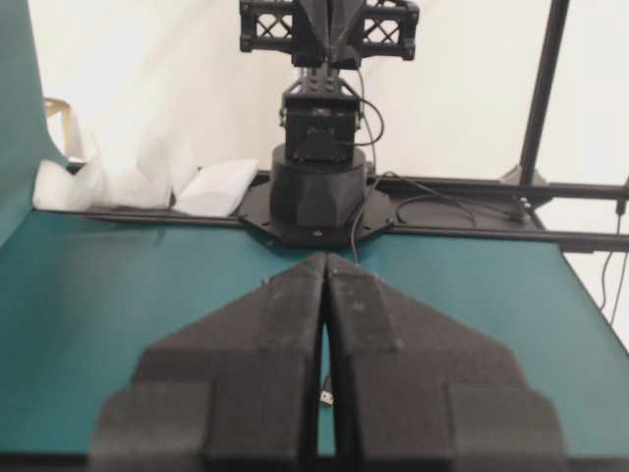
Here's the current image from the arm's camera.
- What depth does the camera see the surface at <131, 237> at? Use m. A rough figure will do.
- 0.70 m
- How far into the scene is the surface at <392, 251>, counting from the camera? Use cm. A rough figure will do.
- 69 cm
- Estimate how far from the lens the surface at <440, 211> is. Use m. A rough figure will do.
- 0.78 m
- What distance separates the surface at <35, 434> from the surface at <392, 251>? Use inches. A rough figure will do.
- 16 in
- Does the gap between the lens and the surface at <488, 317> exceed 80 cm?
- no
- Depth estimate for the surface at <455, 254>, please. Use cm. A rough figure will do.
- 69 cm
